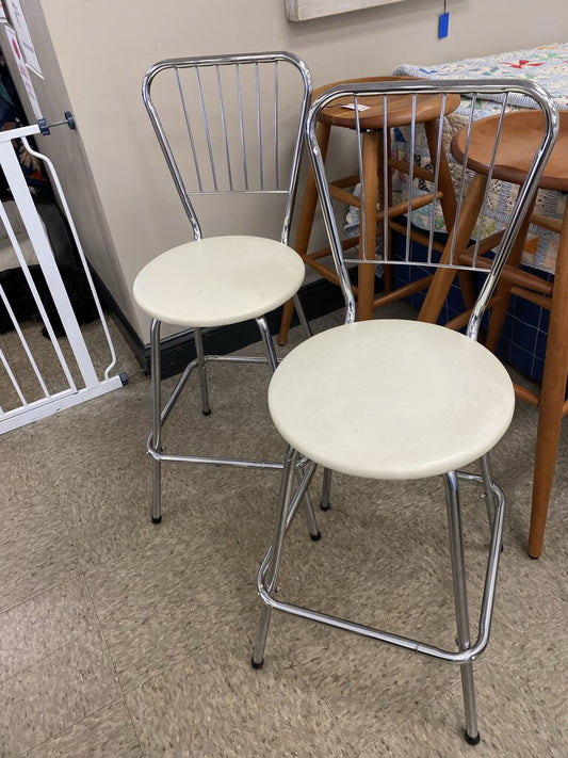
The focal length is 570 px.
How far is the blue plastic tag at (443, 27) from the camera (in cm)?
189.9
